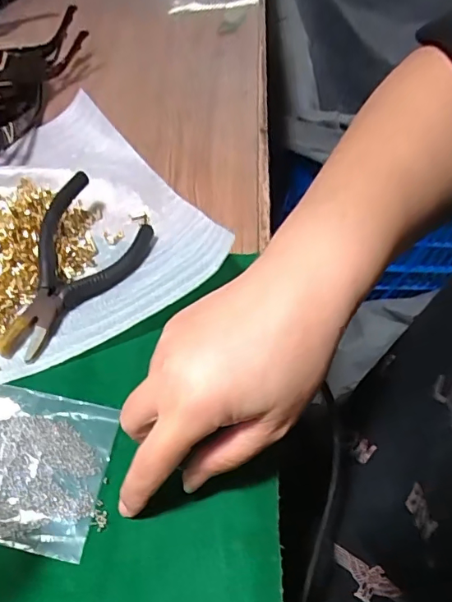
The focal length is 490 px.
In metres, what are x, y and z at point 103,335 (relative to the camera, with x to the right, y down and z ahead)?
(-0.080, 0.024, 0.313)

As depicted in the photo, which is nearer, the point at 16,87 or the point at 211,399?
the point at 211,399

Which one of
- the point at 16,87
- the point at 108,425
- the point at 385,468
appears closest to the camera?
the point at 108,425

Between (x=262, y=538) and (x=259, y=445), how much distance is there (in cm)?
5.5

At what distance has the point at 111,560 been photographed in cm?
22.3

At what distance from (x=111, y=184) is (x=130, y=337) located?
0.162 m

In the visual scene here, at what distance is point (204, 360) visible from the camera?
0.216m

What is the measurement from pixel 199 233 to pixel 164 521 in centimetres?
20.4

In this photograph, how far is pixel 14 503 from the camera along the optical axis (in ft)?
0.751

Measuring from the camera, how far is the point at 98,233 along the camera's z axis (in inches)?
15.35

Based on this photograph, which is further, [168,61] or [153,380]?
[168,61]

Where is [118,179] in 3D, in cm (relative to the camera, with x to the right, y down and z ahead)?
(-9.2, -9.3, 43.0)

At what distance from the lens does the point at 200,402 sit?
211 millimetres

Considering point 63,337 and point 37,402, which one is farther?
point 63,337

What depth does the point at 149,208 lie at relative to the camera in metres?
0.412

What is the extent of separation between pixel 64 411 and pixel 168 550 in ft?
0.337

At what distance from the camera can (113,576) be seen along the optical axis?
8.58 inches

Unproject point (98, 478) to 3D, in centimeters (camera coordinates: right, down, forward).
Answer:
(-7.1, 9.8, 24.9)

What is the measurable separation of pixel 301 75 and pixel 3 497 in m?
0.795

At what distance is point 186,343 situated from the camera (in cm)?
22.6

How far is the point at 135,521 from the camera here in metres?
0.237

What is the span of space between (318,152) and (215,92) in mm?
299

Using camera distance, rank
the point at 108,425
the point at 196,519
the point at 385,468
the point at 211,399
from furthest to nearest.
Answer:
the point at 385,468
the point at 108,425
the point at 196,519
the point at 211,399
